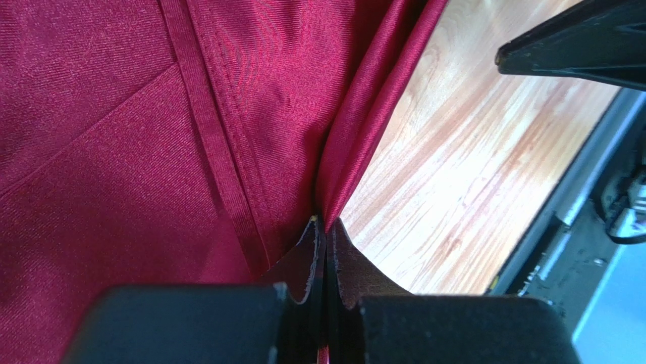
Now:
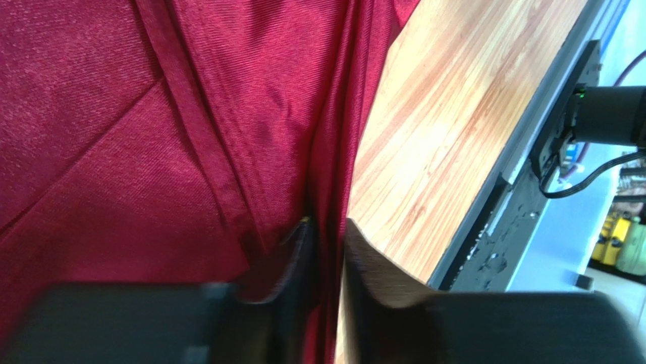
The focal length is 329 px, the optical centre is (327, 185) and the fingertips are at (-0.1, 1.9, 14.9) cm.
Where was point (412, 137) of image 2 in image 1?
[444, 166]
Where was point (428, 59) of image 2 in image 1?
[461, 91]
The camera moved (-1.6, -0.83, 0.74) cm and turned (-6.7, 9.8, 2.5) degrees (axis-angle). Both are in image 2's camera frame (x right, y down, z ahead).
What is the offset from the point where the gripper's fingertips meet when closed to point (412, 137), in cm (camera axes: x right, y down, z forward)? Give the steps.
In image 1: (444, 166)
Lens distortion: small
Without the rotation = (444, 166) rotated by (6.7, -9.8, -2.5) degrees = (383, 125)
Shift in x = 383 - 412 = -29 px
Pixels from centre = 383 - 327 = 56 px
Depth = (focal length · move right - pixels from centre · move ahead) / shift = (329 · (-1.6) - 56 · 0.74) / (-29) = (-526.4 - 41.44) / (-29) = -567.84 / (-29) = 19.6 cm
Right of the camera = (x - centre x) · depth / focal length = (412 - 327) · 19.6 / 329 = 5.1 cm
Down from the camera = (y - centre y) · depth / focal length = (137 - 185) · 19.6 / 329 = -2.9 cm
From the fingertips = (right, down, depth) - fingertips = (5.1, -2.9, 19.6) - (-0.1, 1.9, 14.9) = (5.2, -4.8, 4.7) cm
Would closing now pinch that exact spot? no
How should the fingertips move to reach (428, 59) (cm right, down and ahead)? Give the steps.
In image 1: (461, 91)
Lens distortion: small
Without the rotation = (461, 91) rotated by (6.7, -9.8, -2.5) degrees = (398, 49)
Shift in x = 398 - 428 = -30 px
Pixels from centre = 398 - 327 = 71 px
Depth = (focal length · move right - pixels from centre · move ahead) / shift = (329 · (-1.6) - 71 · 0.74) / (-30) = (-526.4 - 52.54) / (-30) = -578.94 / (-30) = 19.3 cm
Right of the camera = (x - centre x) · depth / focal length = (428 - 327) · 19.3 / 329 = 5.9 cm
Down from the camera = (y - centre y) · depth / focal length = (59 - 185) · 19.3 / 329 = -7.4 cm
From the fingertips = (right, down, depth) - fingertips = (5.9, -7.4, 19.3) - (-0.1, 1.9, 14.9) = (6.0, -9.3, 4.4) cm
Would closing now pinch that exact spot? no
